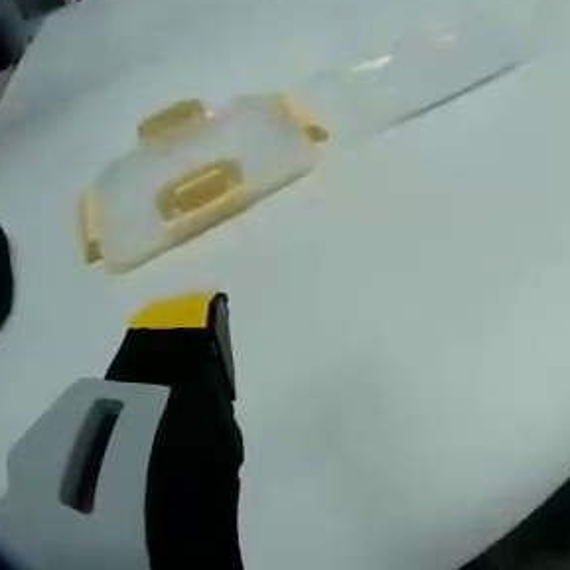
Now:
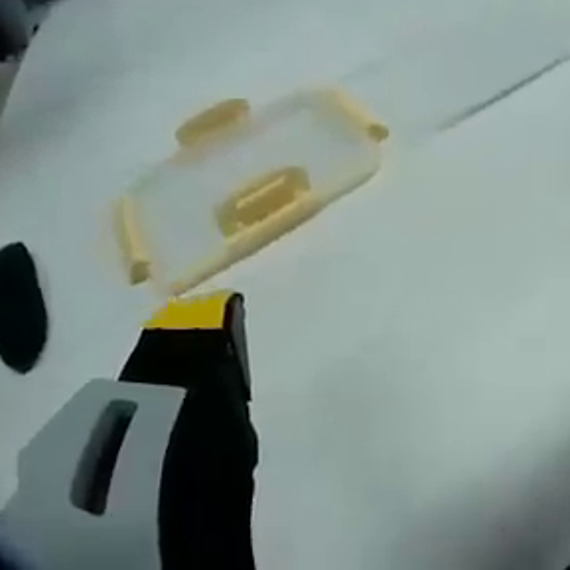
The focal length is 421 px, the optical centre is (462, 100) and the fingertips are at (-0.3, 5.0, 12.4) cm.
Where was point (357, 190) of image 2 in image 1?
[293, 185]
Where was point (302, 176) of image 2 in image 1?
[236, 169]
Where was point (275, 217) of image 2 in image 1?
[210, 206]
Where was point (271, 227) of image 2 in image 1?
[208, 215]
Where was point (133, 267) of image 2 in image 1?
[88, 246]
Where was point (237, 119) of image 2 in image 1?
[192, 118]
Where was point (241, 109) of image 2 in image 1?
[196, 109]
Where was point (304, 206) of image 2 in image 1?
[238, 197]
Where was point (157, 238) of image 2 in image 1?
[109, 221]
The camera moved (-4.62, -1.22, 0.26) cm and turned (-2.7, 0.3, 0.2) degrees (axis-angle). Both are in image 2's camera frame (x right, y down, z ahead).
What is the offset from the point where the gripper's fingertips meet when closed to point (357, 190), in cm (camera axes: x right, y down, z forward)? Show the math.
Match in image 1: (293, 185)
Lens distortion: too large to triangulate
Depth ~ 24.8 cm
Right of the camera ~ -6.4 cm
Down from the camera ~ 5.5 cm
Offset = (right, down, depth) - fingertips = (-6.4, 5.5, 24.8) - (-0.3, 5.0, 12.4) = (-6.1, 0.5, 12.4) cm
Between the fingers? no
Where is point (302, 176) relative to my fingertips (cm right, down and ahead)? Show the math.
Match in image 1: (236, 169)
Lens distortion: too large to triangulate
Depth ~ 22.2 cm
Right of the camera ~ -9.0 cm
Down from the camera ~ 4.3 cm
Offset = (right, down, depth) - fingertips = (-9.0, 4.3, 22.2) - (-0.3, 5.0, 12.4) = (-8.7, -0.7, 9.8) cm
Between the fingers? no
